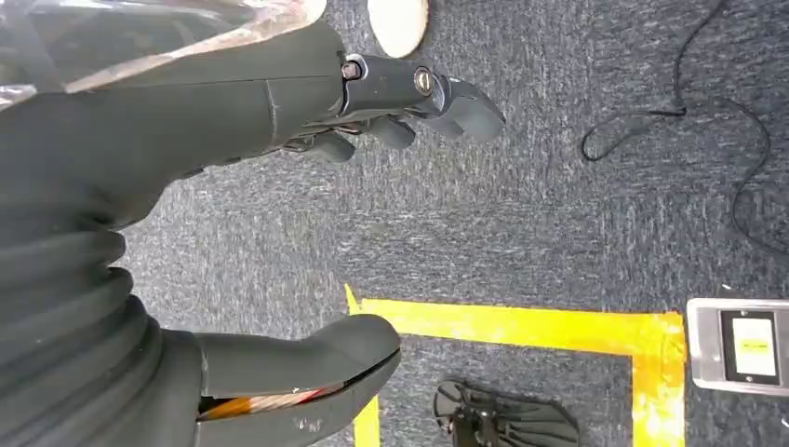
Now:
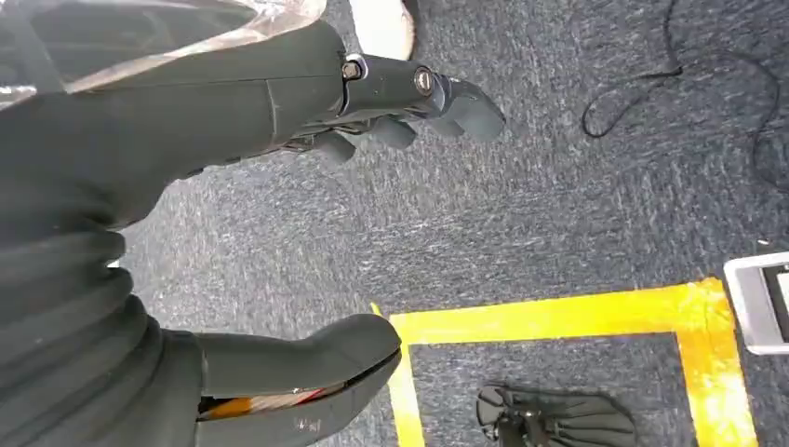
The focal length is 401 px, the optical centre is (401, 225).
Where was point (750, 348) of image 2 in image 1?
[695, 381]
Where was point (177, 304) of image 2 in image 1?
[143, 254]
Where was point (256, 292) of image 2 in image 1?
[228, 255]
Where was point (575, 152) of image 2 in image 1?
[569, 170]
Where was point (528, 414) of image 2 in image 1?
[483, 413]
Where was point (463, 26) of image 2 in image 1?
[479, 22]
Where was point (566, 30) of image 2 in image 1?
[581, 47]
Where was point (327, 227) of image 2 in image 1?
[311, 202]
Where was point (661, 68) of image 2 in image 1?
[666, 104]
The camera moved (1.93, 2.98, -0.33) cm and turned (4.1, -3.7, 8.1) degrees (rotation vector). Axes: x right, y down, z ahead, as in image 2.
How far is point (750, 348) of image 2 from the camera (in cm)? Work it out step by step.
In image 1: (695, 381)
Lens distortion: small
Corrected for the turn = (695, 381) rotated by (-4.1, 3.7, -8.1) degrees = (769, 375)
Disparity in y = 375 − 348 = 27 px
Pixels from centre = 375 − 225 = 150 px
Depth = (focal length × move down − pixels from centre × move ahead) / disparity = (401 × 2.98 − 150 × (-0.33)) / 27 = (1194.98 − (-49.5)) / 27 = 1244.48 / 27 = 46.1 cm
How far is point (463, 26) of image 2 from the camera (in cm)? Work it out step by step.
In image 1: (479, 22)
Lens distortion: small
Corrected for the turn = (479, 22) rotated by (-4.1, 3.7, -8.1) degrees = (476, 44)
Disparity in y = 44 − 26 = 18 px
Pixels from centre = 44 − 225 = -181 px
Depth = (focal length × move down − pixels from centre × move ahead) / disparity = (401 × 2.98 − (-181) × (-0.33)) / 18 = (1194.98 − 59.73) / 18 = 1135.25 / 18 = 63.1 cm
